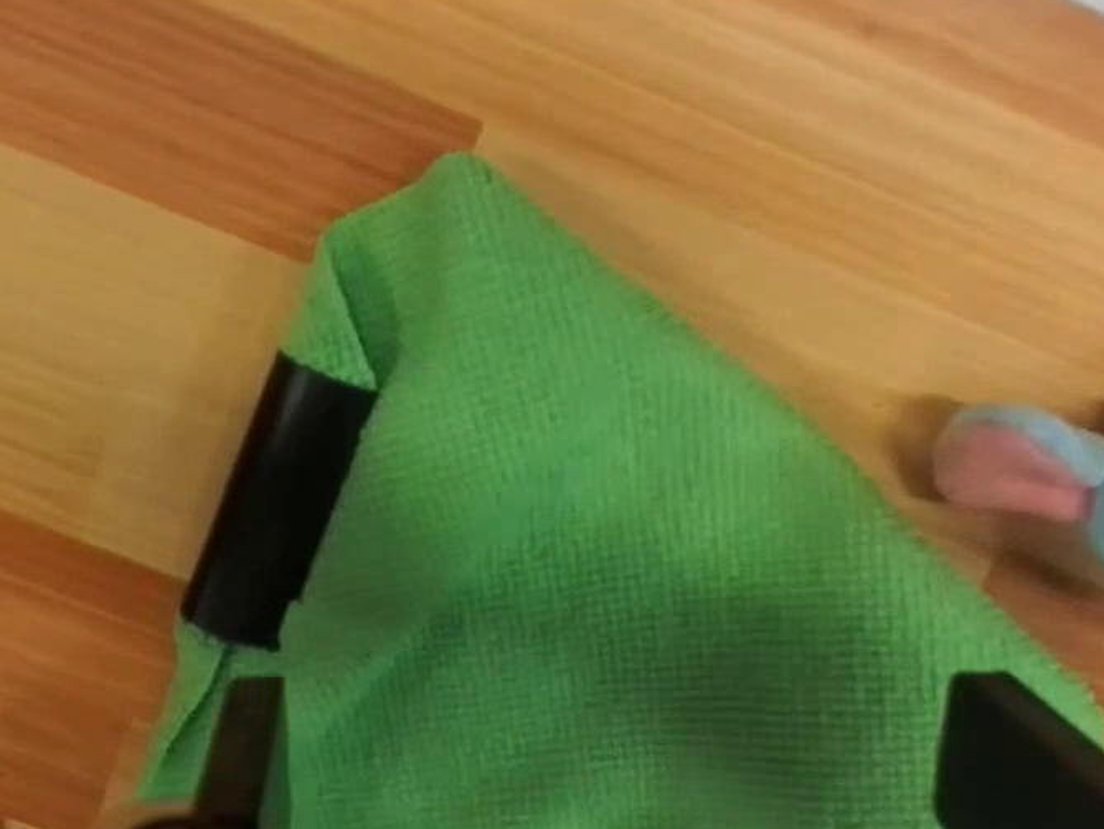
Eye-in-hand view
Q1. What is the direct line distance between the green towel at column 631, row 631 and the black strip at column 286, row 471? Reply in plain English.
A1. Best guess: 2.6 in.

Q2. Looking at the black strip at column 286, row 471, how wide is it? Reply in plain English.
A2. 0.7 in

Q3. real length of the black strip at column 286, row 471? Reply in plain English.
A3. Maybe 2.0 in.

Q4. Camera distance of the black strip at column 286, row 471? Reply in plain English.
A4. I'd say 8.2 in.

